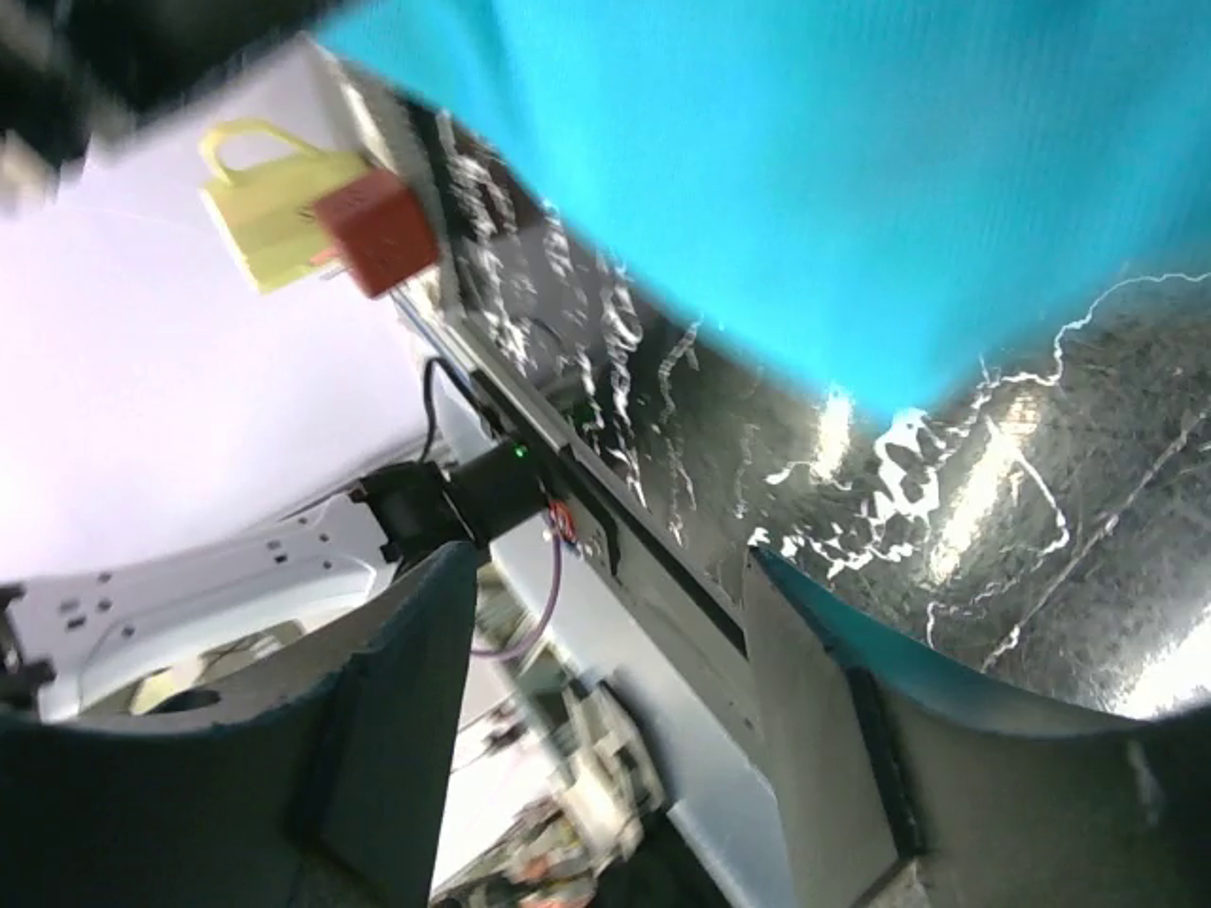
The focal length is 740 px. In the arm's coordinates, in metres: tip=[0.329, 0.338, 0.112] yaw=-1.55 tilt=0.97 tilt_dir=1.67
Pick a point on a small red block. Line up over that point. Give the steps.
Small red block: pixel (379, 227)
Where the gripper would land: (969, 335)
Gap right in the picture ≈ -0.344 m
Gap up in the picture ≈ -0.152 m (measured parallel to the ground, though from here the point appears above the landing spot)
Picture right, in the arm's axes = (cos(yaw), sin(yaw)) = (cos(-1.55), sin(-1.55)) = (0.021, -1.000)
Picture up, in the arm's axes = (-sin(yaw), cos(yaw)) = (1.000, 0.021)
Move = gap right * picture right + gap up * picture up = -0.344 * (0.021, -1.000) + (-0.152) * (1.000, 0.021) = (-0.159, 0.341) m
Goal = tip + move = (0.329, 0.338) + (-0.159, 0.341) = (0.170, 0.679) m
Length of the move = sqrt((-0.159)^2 + 0.341^2) = 0.376 m
Lined up before moving (within 0.02 m)? 0.376 >= 0.02, so no
